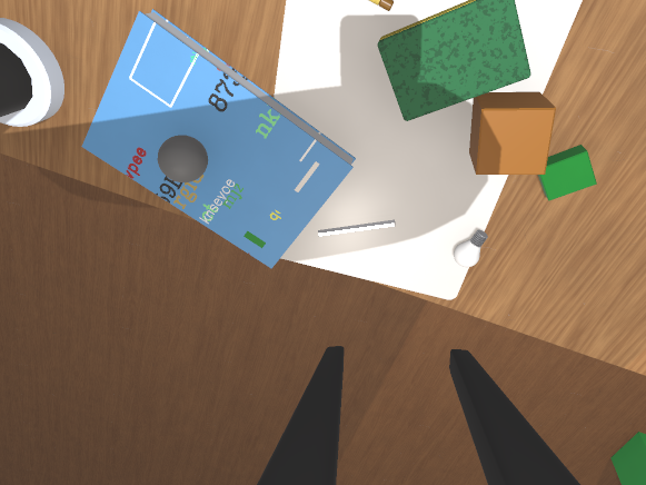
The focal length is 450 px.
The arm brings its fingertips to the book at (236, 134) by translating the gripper 11.4 cm left, 3.9 cm up and 29.4 cm forward.
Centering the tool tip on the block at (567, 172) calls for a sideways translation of 16.3 cm right.
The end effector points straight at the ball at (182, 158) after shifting 15.0 cm left and 2.1 cm up.
